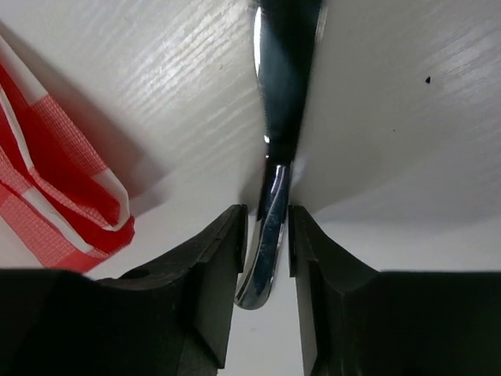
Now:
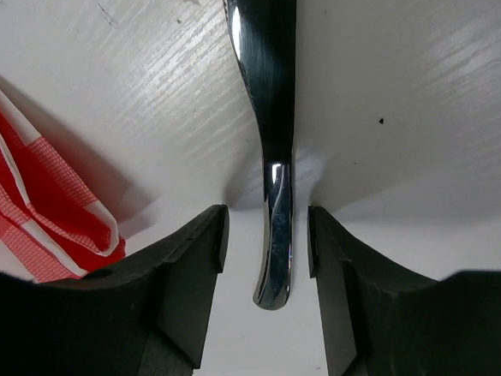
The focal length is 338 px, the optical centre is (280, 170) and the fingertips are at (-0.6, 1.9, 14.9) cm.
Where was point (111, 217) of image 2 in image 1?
[123, 188]
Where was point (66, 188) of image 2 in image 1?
[73, 154]
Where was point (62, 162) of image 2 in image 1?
[71, 124]
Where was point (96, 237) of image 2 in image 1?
[104, 210]
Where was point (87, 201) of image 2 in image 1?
[96, 170]
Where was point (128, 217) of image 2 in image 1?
[140, 192]
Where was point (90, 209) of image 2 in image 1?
[99, 179]
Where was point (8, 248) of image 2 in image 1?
[6, 221]
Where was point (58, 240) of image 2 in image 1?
[63, 211]
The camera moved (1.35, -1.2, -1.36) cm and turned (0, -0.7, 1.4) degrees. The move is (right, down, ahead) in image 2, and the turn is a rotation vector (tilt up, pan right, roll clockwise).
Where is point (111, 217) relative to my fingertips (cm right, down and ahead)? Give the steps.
In image 1: (123, 188)
Lens distortion: small
Without the rotation = (123, 188) rotated by (0, 0.7, -1.4) degrees = (128, 192)
Parallax in y = 192 - 217 = -25 px
Pixels from centre = 192 - 170 = 22 px
Depth = (focal length * move down - pixels from centre * move ahead) / parallax = (338 * (-1.2) - 22 * (-1.36)) / (-25) = (-405.6 - (-29.92)) / (-25) = -375.68 / (-25) = 15.0 cm
Right of the camera = (x - centre x) * depth / focal length = (111 - 280) * 15.0 / 338 = -7.5 cm
Down from the camera = (y - centre y) * depth / focal length = (217 - 170) * 15.0 / 338 = 2.1 cm
From the fingertips = (right, down, depth) - fingertips = (-7.5, 2.1, 15.0) - (-0.6, 1.9, 14.9) = (-6.9, 0.2, 0.1) cm
Would the fingertips close on that exact spot? no
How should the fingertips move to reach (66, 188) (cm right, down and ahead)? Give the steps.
In image 1: (73, 154)
Lens distortion: small
Without the rotation = (73, 154) rotated by (0, 0.7, -1.4) degrees = (78, 159)
Parallax in y = 159 - 188 = -29 px
Pixels from centre = 159 - 170 = -11 px
Depth = (focal length * move down - pixels from centre * move ahead) / parallax = (338 * (-1.2) - (-11) * (-1.36)) / (-29) = (-405.6 - 14.96) / (-29) = -420.56 / (-29) = 14.5 cm
Right of the camera = (x - centre x) * depth / focal length = (66 - 280) * 14.5 / 338 = -9.2 cm
Down from the camera = (y - centre y) * depth / focal length = (188 - 170) * 14.5 / 338 = 0.8 cm
From the fingertips = (right, down, depth) - fingertips = (-9.2, 0.8, 14.5) - (-0.6, 1.9, 14.9) = (-8.6, -1.1, -0.4) cm
Would the fingertips close on that exact spot? no
